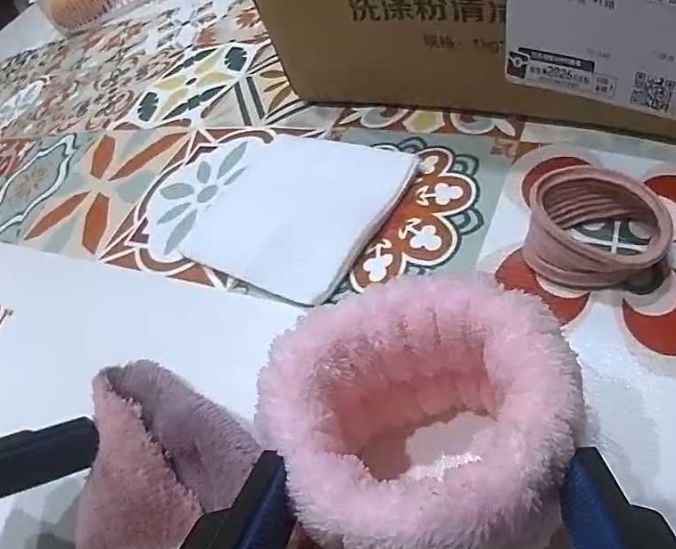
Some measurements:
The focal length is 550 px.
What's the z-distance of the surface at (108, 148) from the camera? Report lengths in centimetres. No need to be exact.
I'd estimate 33 centimetres.
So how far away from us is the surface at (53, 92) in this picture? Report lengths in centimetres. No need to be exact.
Roughly 45 centimetres.
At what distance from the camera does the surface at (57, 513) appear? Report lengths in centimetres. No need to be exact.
17 centimetres, roughly.
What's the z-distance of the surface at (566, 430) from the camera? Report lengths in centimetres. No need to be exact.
Its depth is about 10 centimetres.
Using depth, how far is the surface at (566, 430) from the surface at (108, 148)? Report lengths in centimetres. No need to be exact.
Roughly 32 centimetres in a straight line.
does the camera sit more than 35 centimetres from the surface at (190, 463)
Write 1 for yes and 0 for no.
0
